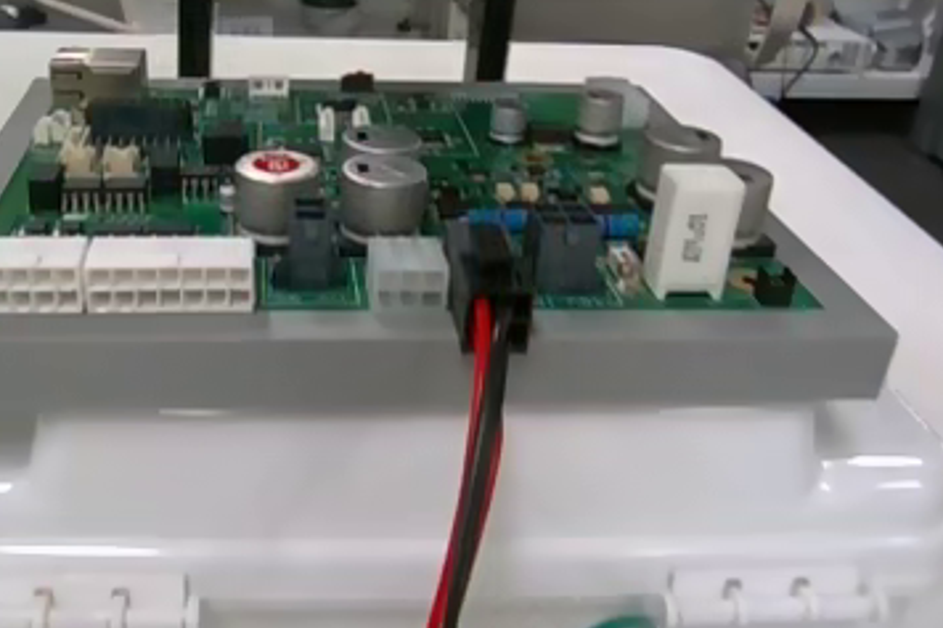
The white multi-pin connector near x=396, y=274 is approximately 1.5cm in width.
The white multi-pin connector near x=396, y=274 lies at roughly 19.4cm from the camera.
